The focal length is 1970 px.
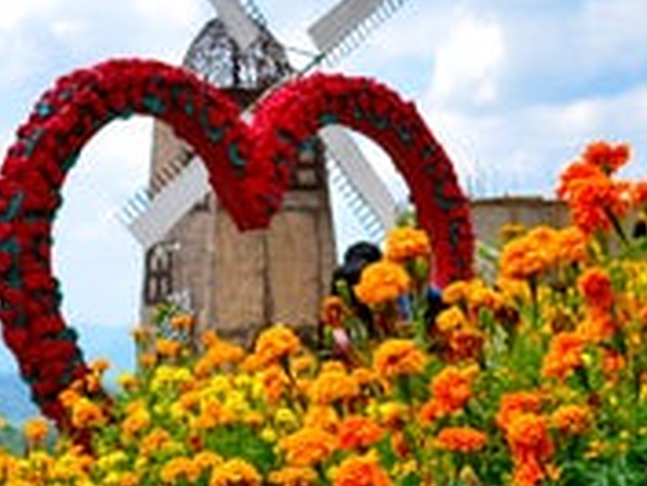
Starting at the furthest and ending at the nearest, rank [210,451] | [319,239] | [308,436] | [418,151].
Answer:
[319,239] > [418,151] > [210,451] > [308,436]

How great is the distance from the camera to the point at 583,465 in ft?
13.0

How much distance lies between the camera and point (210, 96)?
11.2 metres

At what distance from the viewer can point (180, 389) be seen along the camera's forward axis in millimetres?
7345

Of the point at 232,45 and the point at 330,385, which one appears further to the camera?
the point at 232,45

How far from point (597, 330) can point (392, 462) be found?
0.70m

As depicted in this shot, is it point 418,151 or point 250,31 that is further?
point 250,31

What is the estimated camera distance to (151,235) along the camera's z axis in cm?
1769

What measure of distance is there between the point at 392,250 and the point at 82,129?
5038 mm

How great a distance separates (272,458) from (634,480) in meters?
2.63

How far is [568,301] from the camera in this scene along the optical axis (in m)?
5.67

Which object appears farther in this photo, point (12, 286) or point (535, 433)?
point (12, 286)

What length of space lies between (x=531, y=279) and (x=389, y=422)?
21.8 inches

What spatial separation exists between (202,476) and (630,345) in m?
2.05

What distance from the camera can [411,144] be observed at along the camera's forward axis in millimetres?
13842

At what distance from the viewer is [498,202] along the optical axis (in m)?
23.6

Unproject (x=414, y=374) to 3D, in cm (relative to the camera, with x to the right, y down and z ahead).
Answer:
(21, 31, 480)

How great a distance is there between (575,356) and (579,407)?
0.46 ft

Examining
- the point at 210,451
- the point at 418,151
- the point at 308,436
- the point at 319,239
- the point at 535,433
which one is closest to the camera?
the point at 535,433

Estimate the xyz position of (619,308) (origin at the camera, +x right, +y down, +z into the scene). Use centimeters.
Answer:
(68, 15, 474)

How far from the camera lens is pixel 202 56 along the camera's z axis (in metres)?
21.9

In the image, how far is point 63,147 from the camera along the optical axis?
992cm

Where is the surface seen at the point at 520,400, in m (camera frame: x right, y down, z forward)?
(0.39, 0.32, 4.06)
